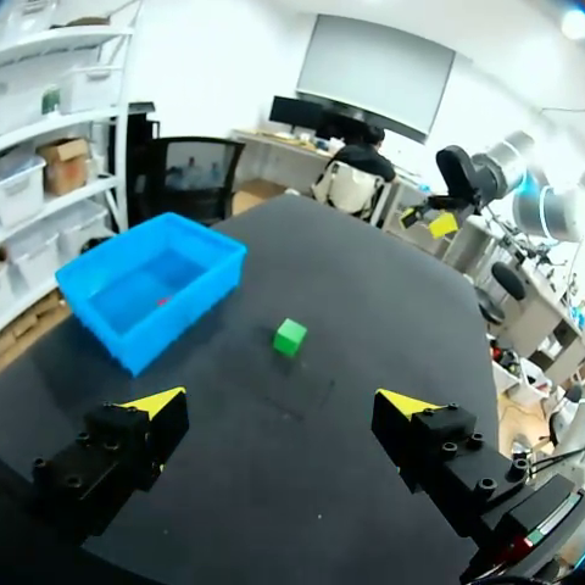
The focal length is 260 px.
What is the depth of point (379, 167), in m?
1.729
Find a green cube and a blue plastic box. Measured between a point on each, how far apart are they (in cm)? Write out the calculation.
Green cube: at (289, 338), depth ≈ 31.2 cm
Blue plastic box: at (143, 285), depth ≈ 35.2 cm
Difference across the image ≈ 23.0 cm
Depth difference = 35.2 − 31.2 = 4.0 cm
Total distance = √(difference across the image² + depth difference²) = √(23.0² + 4.0²) = 23.3 cm
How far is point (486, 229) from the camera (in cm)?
198.7
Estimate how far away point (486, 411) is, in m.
0.310
